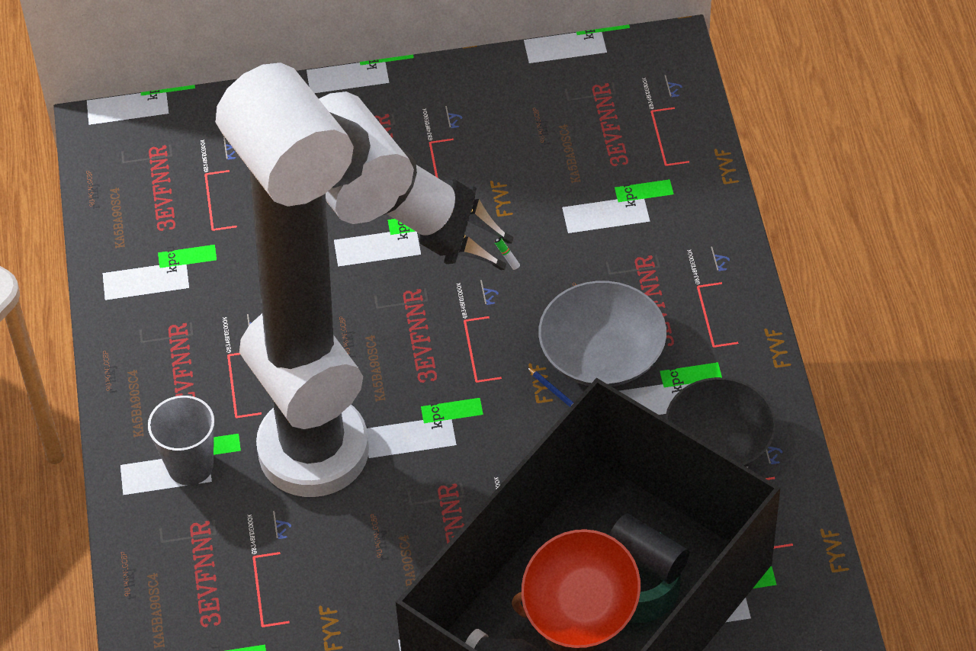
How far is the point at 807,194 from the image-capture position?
180.90 inches

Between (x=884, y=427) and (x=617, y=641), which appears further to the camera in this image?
(x=884, y=427)

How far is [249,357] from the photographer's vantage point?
308.9 cm

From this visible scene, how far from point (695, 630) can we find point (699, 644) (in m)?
0.048

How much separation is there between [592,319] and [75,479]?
4.146 feet

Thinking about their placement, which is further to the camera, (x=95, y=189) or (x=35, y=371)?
(x=35, y=371)

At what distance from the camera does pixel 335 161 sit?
276.5cm

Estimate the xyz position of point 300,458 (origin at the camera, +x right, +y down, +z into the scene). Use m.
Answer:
(-0.228, 0.162, 3.190)

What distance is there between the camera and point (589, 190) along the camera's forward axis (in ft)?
11.427

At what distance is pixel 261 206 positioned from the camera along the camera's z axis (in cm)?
282.8

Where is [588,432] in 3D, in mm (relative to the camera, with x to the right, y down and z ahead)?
(120, 129, 3149)

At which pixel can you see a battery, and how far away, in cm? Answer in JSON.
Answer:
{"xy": [507, 253], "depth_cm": 317.2}

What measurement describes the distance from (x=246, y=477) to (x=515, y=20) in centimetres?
79.5

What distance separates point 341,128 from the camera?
2.747 meters

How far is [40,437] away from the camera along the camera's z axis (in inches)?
167.27

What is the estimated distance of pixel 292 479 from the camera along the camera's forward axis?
318.4 cm

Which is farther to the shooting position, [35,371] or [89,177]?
[35,371]

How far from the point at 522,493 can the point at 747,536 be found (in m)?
0.272
